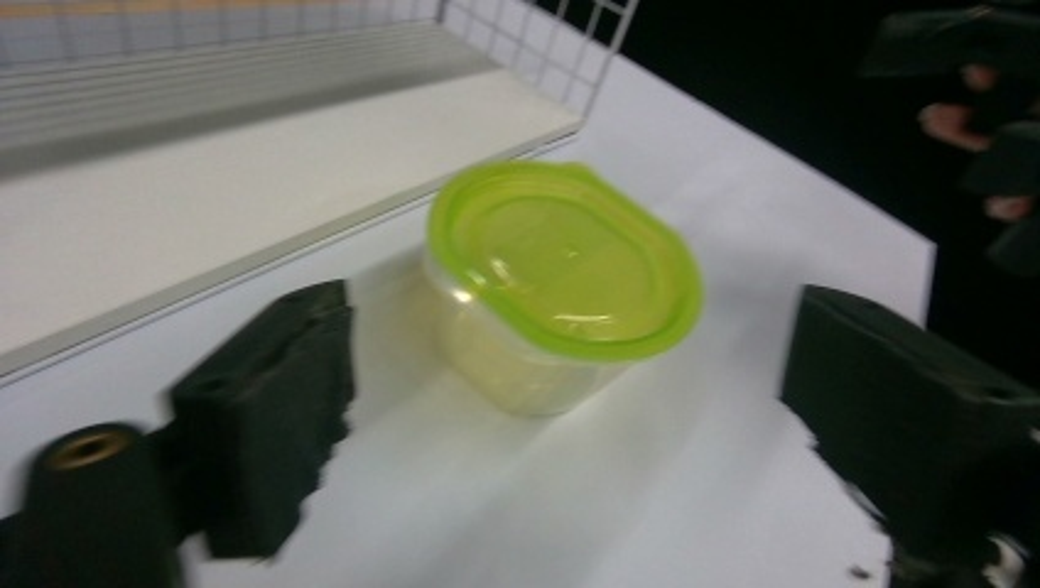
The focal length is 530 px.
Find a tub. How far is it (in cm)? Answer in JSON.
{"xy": [565, 278], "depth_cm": 19.1}
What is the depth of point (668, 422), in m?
0.236
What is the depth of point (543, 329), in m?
0.163
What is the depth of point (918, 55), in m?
0.228
